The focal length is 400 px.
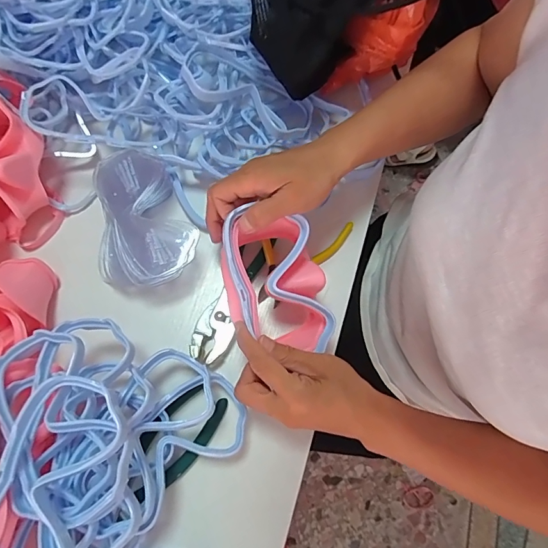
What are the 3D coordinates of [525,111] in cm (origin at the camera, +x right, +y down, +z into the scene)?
(14.7, -9.5, 23.2)

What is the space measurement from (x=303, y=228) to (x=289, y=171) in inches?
2.14

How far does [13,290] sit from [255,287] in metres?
0.229

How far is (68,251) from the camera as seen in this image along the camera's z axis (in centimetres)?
43.5

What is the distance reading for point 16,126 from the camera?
15.13 inches

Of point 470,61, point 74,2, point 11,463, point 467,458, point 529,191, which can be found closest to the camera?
point 529,191

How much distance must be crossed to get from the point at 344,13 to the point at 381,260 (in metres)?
0.271

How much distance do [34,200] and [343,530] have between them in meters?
1.075

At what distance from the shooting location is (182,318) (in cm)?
41.8

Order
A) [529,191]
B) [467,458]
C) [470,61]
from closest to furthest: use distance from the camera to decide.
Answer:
1. [529,191]
2. [467,458]
3. [470,61]

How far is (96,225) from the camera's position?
451 millimetres

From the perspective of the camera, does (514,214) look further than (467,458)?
No

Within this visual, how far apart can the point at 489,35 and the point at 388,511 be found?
43.88 inches

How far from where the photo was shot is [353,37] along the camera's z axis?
42.0 cm

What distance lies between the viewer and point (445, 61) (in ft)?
1.212

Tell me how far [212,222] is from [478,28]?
1.008 feet

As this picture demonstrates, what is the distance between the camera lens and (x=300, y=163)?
331 millimetres

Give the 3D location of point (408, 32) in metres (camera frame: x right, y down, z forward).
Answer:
(0.135, -0.242, 0.397)

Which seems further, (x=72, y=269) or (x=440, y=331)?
(x=72, y=269)

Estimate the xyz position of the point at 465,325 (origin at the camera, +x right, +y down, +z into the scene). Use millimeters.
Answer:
(138, 37, 286)

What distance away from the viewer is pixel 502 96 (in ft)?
0.845

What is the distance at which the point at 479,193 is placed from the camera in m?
0.261

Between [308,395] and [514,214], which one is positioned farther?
[308,395]
